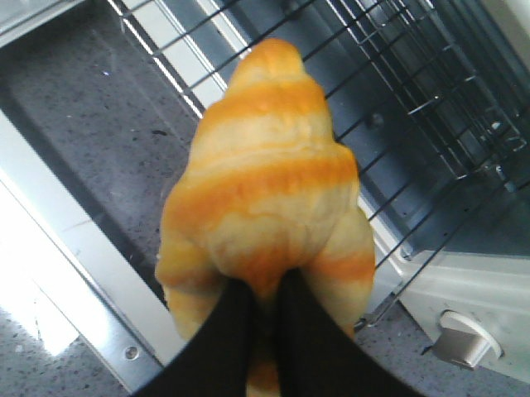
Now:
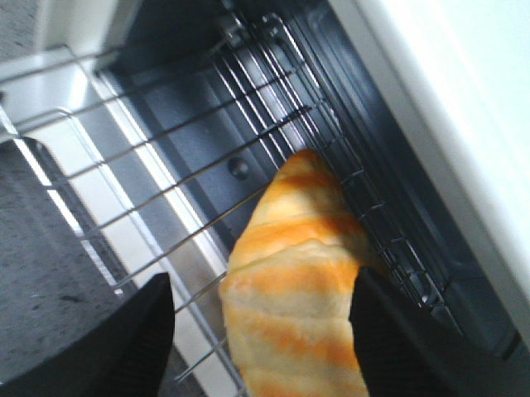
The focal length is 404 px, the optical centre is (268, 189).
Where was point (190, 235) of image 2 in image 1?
hidden
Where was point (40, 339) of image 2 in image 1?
[141, 162]
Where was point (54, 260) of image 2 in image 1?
[142, 102]
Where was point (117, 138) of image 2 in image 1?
out of view
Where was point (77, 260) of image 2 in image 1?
[161, 102]
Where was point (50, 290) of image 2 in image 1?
[143, 126]
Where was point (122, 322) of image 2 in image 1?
on the gripper
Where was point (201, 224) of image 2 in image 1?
hidden
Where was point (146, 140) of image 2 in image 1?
out of view
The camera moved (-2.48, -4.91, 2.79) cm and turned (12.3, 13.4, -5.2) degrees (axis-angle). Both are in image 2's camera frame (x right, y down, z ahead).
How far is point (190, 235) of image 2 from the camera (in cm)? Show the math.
Match in image 1: hidden, so can't triangulate
Estimated depth ≈ 22.4 cm
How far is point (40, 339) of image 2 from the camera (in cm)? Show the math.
Match in image 1: (141, 162)
Lens distortion: small
With the camera's turn undone = (141, 162) rotated by (-12.3, -13.4, 5.2) degrees = (25, 234)
Parallax in y = 234 − 339 = -105 px
Pixels from centre = 234 − 189 = 45 px
Depth = (focal length × move down − pixels from centre × move ahead) / parallax = (404 × (-4.91) − 45 × 2.79) / (-105) = (-1983.64 − 125.55) / (-105) = -2109.19 / (-105) = 20.1 cm
